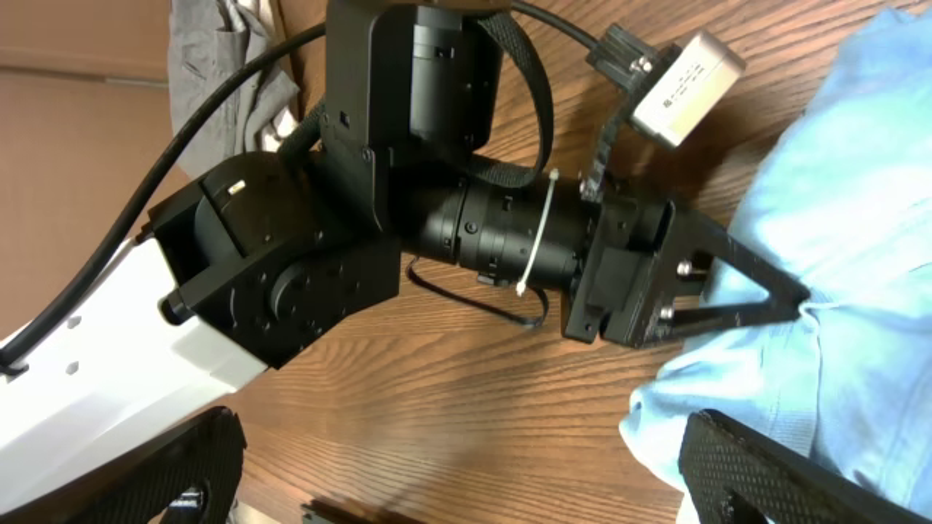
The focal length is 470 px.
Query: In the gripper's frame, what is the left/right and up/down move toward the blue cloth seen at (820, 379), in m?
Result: 0.148 m right, then 0.054 m down
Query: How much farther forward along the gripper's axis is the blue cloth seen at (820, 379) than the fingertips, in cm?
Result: 8.5 cm
